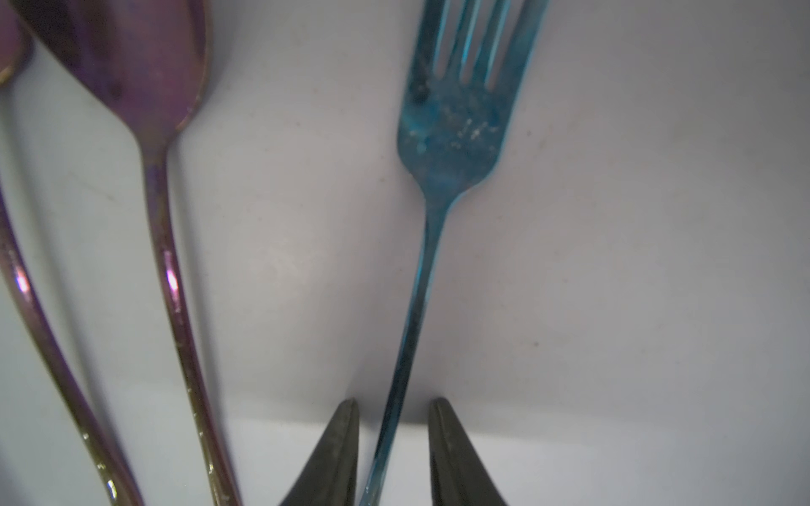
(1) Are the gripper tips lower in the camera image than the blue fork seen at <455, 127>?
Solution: Yes.
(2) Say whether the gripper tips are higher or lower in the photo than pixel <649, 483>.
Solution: In the photo, the gripper tips appear higher than pixel <649, 483>.
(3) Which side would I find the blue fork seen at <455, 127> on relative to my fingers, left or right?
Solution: In this image, the blue fork seen at <455, 127> sits on the gripper's right.
